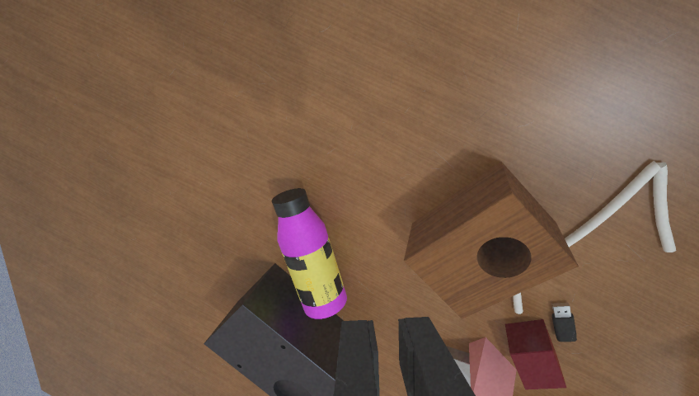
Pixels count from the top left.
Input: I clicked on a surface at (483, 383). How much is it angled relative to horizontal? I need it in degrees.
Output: 72 degrees
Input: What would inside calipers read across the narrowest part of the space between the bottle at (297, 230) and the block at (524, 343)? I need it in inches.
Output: 6 inches
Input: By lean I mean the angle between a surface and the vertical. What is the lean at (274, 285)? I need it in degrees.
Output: 0 degrees
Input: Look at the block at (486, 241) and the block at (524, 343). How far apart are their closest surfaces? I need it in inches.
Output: 3 inches
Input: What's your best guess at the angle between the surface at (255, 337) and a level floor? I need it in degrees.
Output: 0 degrees
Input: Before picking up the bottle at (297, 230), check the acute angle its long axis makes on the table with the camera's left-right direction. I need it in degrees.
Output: 76 degrees
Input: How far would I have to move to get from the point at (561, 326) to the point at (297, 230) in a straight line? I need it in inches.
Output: 9 inches
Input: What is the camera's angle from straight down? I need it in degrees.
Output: 32 degrees
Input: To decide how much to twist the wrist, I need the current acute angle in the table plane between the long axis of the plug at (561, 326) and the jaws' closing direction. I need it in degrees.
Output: 71 degrees
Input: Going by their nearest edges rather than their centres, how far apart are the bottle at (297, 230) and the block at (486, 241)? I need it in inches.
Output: 3 inches
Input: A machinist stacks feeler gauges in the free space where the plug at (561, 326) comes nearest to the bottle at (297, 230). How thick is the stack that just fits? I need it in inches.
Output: 7 inches
